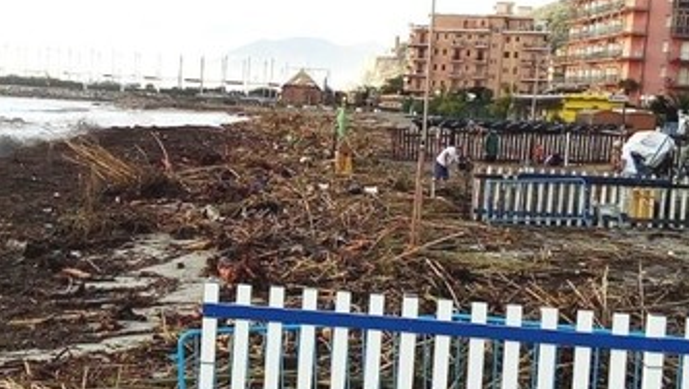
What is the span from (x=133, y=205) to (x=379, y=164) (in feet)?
48.6

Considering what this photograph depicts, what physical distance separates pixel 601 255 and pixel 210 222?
5.75 metres

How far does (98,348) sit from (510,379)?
3674 millimetres

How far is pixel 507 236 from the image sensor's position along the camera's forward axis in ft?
54.9

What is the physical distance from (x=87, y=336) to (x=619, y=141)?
3463cm

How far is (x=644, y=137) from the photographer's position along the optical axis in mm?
27548

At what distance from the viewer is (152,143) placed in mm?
39668

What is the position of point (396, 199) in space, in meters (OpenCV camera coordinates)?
(0.91, 0.10, 19.19)

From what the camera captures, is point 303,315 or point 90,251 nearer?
point 303,315

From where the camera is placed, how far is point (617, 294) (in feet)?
34.0

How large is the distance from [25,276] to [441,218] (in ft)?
27.7

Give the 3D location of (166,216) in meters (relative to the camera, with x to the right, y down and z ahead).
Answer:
(-2.95, 0.36, 17.21)

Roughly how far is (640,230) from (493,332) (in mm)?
14947

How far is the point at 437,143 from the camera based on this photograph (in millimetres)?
39962

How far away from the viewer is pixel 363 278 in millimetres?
10624

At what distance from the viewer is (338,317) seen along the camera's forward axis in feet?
20.7

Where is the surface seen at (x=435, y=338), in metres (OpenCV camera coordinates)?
(0.53, 0.85, 6.30)

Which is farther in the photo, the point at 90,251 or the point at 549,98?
the point at 549,98

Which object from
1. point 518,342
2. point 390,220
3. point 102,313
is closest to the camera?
point 518,342

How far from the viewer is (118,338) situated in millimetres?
8872

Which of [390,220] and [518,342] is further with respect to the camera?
[390,220]

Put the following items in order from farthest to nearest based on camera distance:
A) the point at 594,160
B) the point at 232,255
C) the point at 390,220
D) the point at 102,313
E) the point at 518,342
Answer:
the point at 594,160
the point at 390,220
the point at 232,255
the point at 102,313
the point at 518,342

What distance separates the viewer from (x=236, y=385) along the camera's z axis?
6272mm
